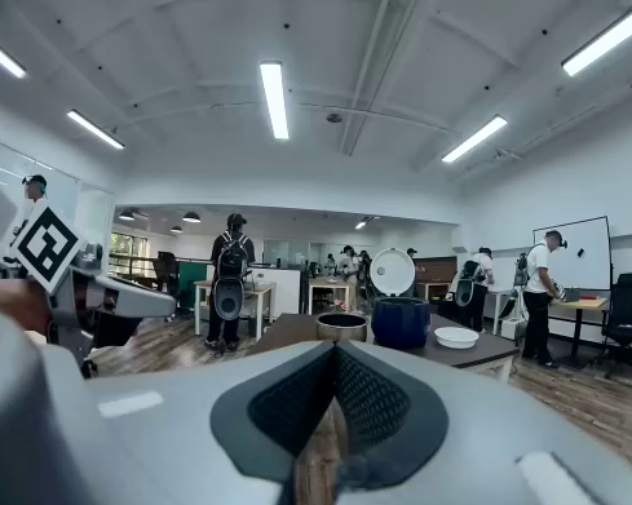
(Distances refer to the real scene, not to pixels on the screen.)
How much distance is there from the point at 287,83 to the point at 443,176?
3.666m

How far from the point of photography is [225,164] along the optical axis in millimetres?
3557

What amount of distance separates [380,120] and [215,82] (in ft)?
8.685

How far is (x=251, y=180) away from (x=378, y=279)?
337.9 cm

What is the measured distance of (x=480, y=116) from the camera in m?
1.908

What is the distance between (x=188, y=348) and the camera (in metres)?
2.070

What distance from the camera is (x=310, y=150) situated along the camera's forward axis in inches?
142.91

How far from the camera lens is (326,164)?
364.9 cm

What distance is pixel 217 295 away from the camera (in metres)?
1.939

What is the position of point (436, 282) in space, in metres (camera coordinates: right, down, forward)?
(3.025, 0.781, 4.380)

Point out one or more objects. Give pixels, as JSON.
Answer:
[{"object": "pot", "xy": [341, 327]}]

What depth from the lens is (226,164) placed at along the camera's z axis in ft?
11.672

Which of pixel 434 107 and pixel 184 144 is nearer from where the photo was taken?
pixel 434 107

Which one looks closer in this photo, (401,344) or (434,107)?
(401,344)

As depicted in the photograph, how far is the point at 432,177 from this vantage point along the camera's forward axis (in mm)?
3664

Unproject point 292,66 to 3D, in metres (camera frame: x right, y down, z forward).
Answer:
(-0.367, -2.398, 1.944)

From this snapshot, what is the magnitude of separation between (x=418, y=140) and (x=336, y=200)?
189.3cm

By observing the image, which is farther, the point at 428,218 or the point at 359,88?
the point at 428,218
